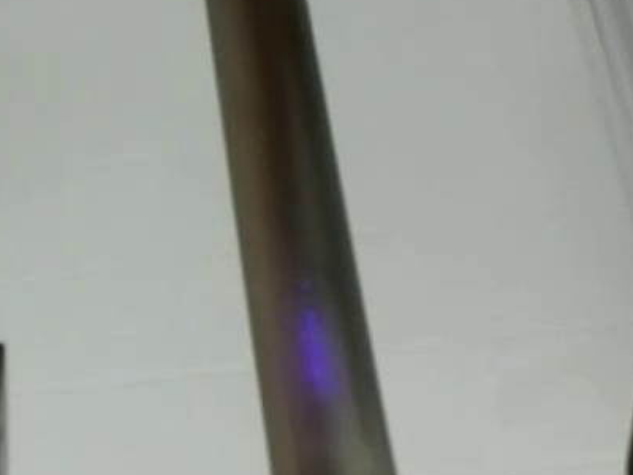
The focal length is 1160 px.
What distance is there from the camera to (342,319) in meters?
0.19

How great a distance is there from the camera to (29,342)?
0.82m

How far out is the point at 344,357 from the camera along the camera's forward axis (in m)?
0.18

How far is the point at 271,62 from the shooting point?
0.21 metres
